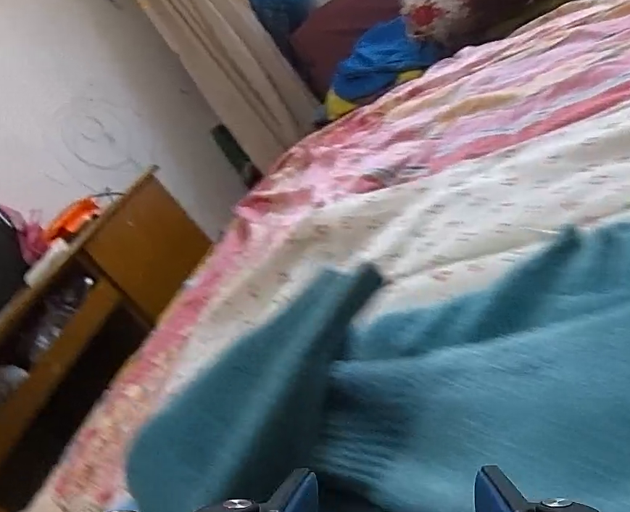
Checking: how far is the folded sleeve located at (394, 450) from my camera right now, in cm? If something is missing from the image, reply "none".
25
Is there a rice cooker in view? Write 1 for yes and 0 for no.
0
Range to the wooden cabinet located at (31, 371), in cm? If something is missing from the image, reply "none".
111
